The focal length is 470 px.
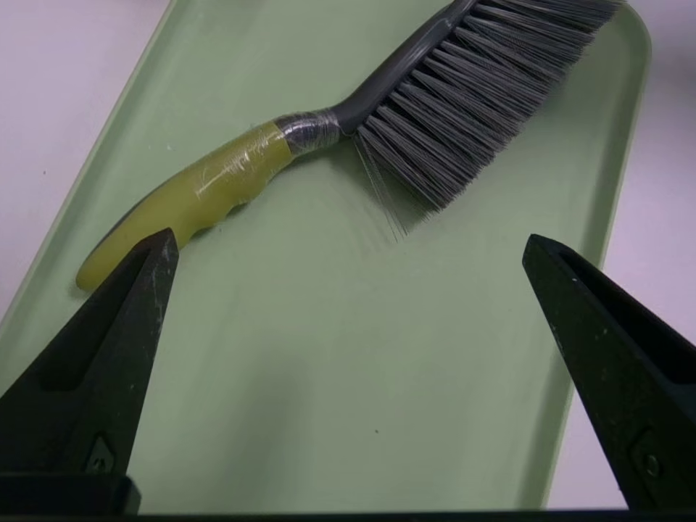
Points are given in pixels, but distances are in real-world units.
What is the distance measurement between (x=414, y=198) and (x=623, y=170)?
0.126 metres

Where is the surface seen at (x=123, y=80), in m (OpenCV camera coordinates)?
(-0.121, -0.097, 0.244)

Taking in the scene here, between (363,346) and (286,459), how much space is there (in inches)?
2.60

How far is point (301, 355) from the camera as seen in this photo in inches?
9.12

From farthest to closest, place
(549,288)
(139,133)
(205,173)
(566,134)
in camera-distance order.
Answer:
(566,134) > (139,133) > (205,173) > (549,288)

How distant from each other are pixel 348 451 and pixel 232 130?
0.574 ft

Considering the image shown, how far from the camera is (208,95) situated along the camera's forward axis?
0.816 feet

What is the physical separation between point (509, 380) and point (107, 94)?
10.26 inches

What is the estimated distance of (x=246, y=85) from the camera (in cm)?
25.4

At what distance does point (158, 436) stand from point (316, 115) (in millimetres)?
170

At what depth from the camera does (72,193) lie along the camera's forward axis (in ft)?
0.717

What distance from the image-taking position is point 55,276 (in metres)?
0.216

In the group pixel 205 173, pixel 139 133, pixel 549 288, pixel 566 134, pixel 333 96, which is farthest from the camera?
pixel 566 134

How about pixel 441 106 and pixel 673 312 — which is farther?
pixel 673 312

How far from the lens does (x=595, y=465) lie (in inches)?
9.87

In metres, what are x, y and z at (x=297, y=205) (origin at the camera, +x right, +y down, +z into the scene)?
(-0.027, -0.029, 0.246)

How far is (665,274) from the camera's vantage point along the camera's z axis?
281 millimetres

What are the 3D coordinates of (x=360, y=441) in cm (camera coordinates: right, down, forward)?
(0.6, 8.8, 22.9)

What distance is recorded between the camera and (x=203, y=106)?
0.810ft

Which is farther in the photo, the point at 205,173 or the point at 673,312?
the point at 673,312

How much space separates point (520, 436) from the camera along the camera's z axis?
9.60 inches

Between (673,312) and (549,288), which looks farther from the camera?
(673,312)
